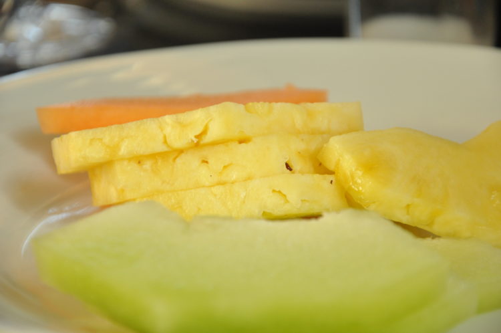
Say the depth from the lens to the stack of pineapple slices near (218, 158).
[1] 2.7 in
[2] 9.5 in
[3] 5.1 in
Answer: [2] 9.5 in
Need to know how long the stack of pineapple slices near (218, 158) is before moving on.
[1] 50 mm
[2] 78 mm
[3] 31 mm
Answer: [2] 78 mm
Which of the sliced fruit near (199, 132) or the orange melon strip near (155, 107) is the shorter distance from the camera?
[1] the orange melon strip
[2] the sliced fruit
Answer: [2] the sliced fruit
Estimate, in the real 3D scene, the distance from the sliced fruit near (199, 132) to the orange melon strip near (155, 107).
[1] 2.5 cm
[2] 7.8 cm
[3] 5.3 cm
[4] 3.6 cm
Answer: [3] 5.3 cm
